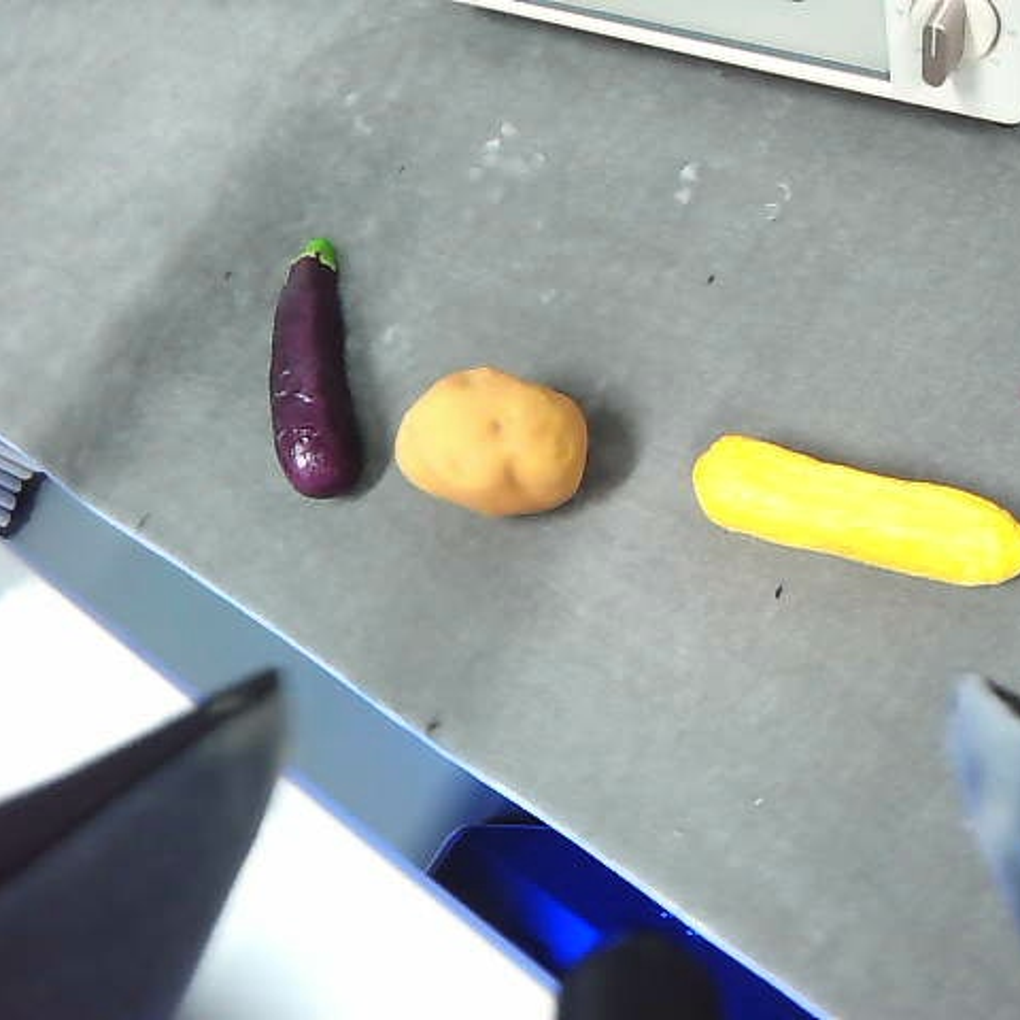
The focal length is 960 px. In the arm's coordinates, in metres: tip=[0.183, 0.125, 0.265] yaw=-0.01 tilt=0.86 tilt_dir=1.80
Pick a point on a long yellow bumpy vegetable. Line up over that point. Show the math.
Long yellow bumpy vegetable: at (763, 489)
Spot straight below the gripper: (795, 877)
Gap right in the picture ≈ 0.002 m
Gap up in the picture ≈ 0.139 m
Picture right, in the arm's axes = (cos(yaw), sin(yaw)) = (cos(-0.01), sin(-0.01)) = (1.000, -0.010)
Picture up, in the arm's axes = (-sin(yaw), cos(yaw)) = (0.010, 1.000)
Move = gap right × picture right + gap up × picture up = 0.002 × (1.000, -0.010) + 0.139 × (0.010, 1.000) = (0.003, 0.139) m
Goal = tip + move = (0.183, 0.125) + (0.003, 0.139) = (0.186, 0.264) m
Length of the move = √(0.003² + 0.139²) = 0.139 m
Lined up to begin with (within 0.02 m)? 0.139 ≥ 0.02, so no
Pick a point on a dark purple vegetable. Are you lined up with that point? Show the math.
Dark purple vegetable: at (311, 394)
Spot straight below the gripper: (795, 877)
Gap right in the picture ≈ -0.216 m
Gap up in the picture ≈ 0.221 m
Picture right, in the arm's axes = (cos(yaw), sin(yaw)) = (cos(-0.01), sin(-0.01)) = (1.000, -0.010)
Picture up, in the arm's axes = (-sin(yaw), cos(yaw)) = (0.010, 1.000)
Move = gap right × picture right + gap up × picture up = -0.216 × (1.000, -0.010) + 0.221 × (0.010, 1.000) = (-0.214, 0.223) m
Goal = tip + move = (0.183, 0.125) + (-0.214, 0.223) = (-0.031, 0.348) m
Length of the move = √((-0.214)² + 0.223²) = 0.309 m
Lined up (within 0.02 m)? 0.309 ≥ 0.02, so no
